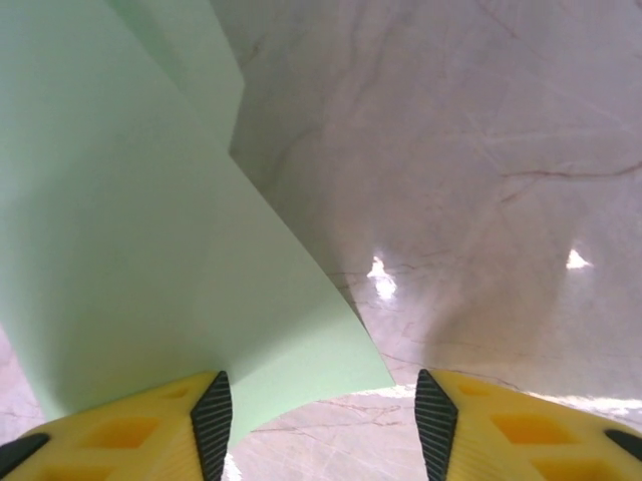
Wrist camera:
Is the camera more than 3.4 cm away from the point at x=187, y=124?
Yep
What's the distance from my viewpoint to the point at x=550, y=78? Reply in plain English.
6.4 cm, roughly.
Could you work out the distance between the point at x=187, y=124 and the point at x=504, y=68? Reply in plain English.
Roughly 6.1 cm in a straight line.
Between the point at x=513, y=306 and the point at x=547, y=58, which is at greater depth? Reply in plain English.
It's the point at x=513, y=306.
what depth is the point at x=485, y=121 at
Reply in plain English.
Roughly 7.0 cm.
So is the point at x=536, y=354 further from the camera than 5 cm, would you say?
Yep
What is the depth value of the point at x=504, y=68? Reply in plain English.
6.6 cm or so.
